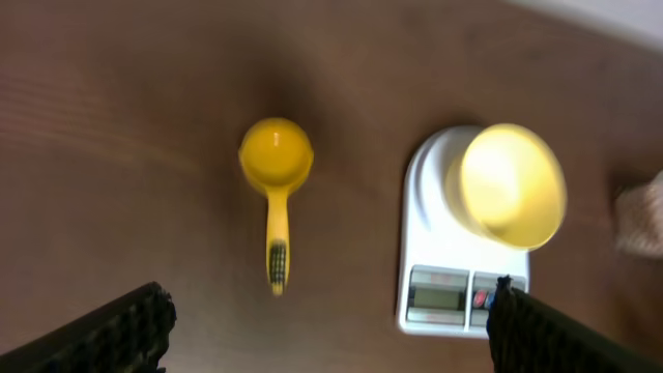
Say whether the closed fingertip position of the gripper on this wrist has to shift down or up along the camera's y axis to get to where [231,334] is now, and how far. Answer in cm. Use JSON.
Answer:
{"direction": "down", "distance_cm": 9.9}

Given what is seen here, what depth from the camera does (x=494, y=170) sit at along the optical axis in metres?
0.361

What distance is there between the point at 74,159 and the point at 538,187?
1.463 feet

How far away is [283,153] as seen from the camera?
346mm

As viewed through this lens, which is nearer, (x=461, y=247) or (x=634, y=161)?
(x=461, y=247)

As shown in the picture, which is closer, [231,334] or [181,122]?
[231,334]

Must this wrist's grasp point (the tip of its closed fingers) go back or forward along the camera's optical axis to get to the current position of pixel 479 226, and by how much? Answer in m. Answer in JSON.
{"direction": "forward", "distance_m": 0.207}

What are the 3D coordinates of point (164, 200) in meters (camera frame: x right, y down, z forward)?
(-0.157, 0.013, 0.310)

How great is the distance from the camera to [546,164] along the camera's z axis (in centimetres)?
33.6

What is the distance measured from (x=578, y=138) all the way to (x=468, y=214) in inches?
12.03

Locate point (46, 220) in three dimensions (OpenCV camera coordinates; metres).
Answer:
(-0.242, 0.028, 0.280)

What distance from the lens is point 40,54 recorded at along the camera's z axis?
30.9cm

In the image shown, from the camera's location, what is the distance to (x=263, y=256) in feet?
1.061

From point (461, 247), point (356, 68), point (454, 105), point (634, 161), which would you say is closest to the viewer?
point (461, 247)

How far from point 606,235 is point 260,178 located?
1.532ft

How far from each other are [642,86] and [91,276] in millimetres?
806

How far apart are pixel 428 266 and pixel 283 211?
6.24 inches

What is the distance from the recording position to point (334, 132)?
1.230ft

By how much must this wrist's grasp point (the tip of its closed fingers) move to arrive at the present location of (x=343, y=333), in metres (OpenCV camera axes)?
(0.010, 0.109, 0.233)

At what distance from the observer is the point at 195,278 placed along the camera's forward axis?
0.303 metres

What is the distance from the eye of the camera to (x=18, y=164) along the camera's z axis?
284 mm

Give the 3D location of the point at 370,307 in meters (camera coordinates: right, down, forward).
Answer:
(0.037, 0.122, 0.342)

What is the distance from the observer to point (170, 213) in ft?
1.014

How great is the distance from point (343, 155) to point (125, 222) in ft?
0.720

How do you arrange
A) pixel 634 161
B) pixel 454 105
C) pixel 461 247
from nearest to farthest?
pixel 461 247 → pixel 454 105 → pixel 634 161

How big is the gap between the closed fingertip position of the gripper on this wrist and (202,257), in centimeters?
24.6

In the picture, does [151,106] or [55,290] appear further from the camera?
[151,106]
